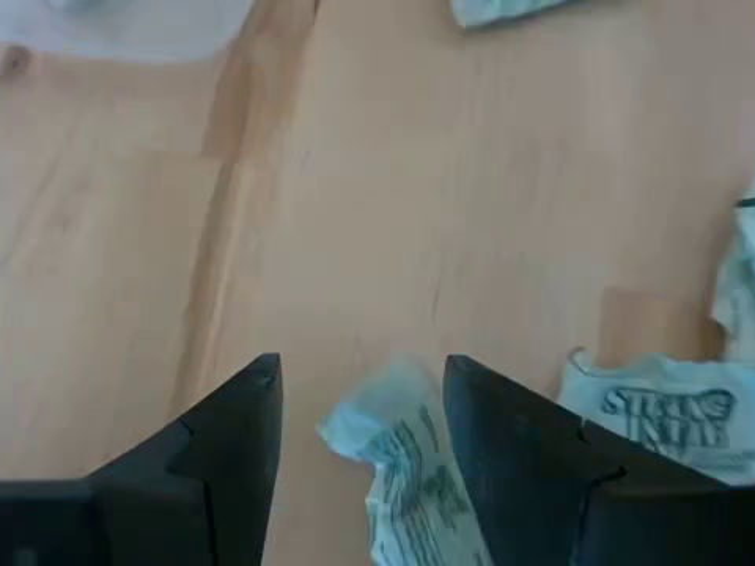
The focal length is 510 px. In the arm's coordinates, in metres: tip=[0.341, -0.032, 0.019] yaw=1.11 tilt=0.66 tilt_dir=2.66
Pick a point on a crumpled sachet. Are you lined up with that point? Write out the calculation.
Crumpled sachet: at (401, 456)
Going straight down, the gripper lands at: (360, 384)
Gap right in the image ~ 0.008 m
Gap up in the image ~ -0.017 m
Image right, in the arm's axes = (cos(yaw), sin(yaw)) = (cos(1.11), sin(1.11)) = (0.445, 0.896)
Image up, in the arm's axes = (-sin(yaw), cos(yaw)) = (-0.896, 0.445)
Move = gap right * image right + gap up * image up = 0.008 * (0.445, 0.896) + (-0.017) * (-0.896, 0.445) = (0.019, 0.000) m
Goal = tip + move = (0.341, -0.032) + (0.019, 0.000) = (0.360, -0.032) m
Length of the move = sqrt(0.019**2 + 0.000**2) = 0.019 m
Lined up (within 0.02 m)? 0.019 < 0.02, so yes
